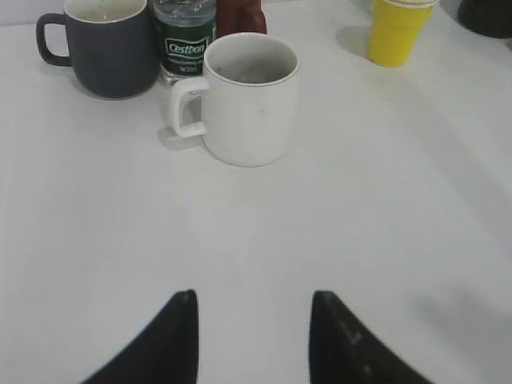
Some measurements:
(1) Along the approach vector, what's the offset from the TCP to the cup at (248, 86)?
A: 61.4 cm B: 40.0 cm C: 26.1 cm
Solution: C
(2) distance from fingertips to the bottle at (184, 22)?
A: 51.4 cm B: 36.7 cm
Solution: B
(3) what in-plane offset gets the end effector aligned with the handle at (50, 18) in the wrist cam view
A: right: 19.5 cm, up: 8.5 cm B: left: 19.5 cm, down: 8.5 cm C: left: 19.5 cm, up: 8.5 cm D: right: 19.5 cm, down: 8.5 cm
Solution: C
(4) Need the left-right offset of the cup at (248, 86) wrt the fingertips.
Solution: Left: 0.1 cm
(5) If the hand keeps moving straight where it points, how far until the fingertips are level with the handle at (50, 18)?
A: 64.6 cm B: 37.7 cm
Solution: B
